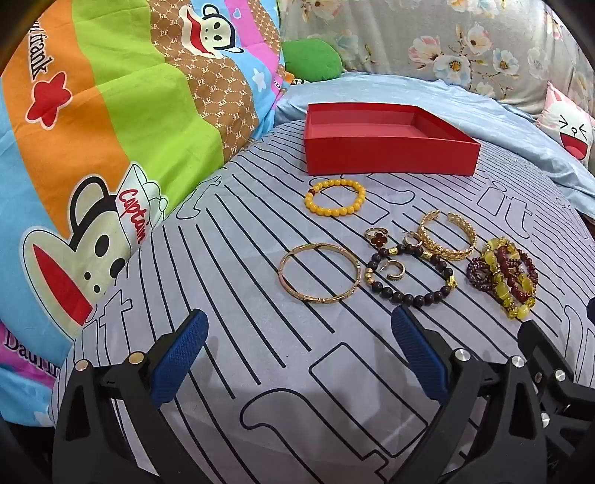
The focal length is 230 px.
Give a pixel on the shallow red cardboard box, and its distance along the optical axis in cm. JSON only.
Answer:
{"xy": [391, 148], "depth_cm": 23.4}

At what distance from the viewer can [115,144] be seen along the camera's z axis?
205 millimetres

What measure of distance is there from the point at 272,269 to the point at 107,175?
0.241 meters

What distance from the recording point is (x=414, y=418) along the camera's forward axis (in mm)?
84

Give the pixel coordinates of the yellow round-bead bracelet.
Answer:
(334, 201)

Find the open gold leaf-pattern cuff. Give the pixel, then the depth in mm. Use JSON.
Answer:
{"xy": [448, 236], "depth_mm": 176}

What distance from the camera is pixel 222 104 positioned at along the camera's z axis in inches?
13.36

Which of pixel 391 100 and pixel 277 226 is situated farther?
pixel 391 100

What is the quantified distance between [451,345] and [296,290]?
115 millimetres

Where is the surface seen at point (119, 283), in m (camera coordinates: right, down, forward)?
(-0.181, 0.042, 0.178)

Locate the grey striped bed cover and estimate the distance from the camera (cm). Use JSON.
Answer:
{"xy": [260, 372], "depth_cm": 11.9}

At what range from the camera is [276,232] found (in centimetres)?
20.6

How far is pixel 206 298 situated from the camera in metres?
0.161

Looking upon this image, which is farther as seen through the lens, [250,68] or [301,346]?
[250,68]

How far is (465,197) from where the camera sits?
0.213 m

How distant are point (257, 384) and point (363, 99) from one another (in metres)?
0.592

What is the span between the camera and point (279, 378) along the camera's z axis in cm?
11.6

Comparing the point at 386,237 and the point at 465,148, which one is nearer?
the point at 386,237

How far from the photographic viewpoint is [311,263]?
0.177 meters

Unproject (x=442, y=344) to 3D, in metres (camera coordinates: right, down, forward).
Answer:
(0.057, 0.040, 0.070)

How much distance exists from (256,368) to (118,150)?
11.70 inches

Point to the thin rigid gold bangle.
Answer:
(319, 274)
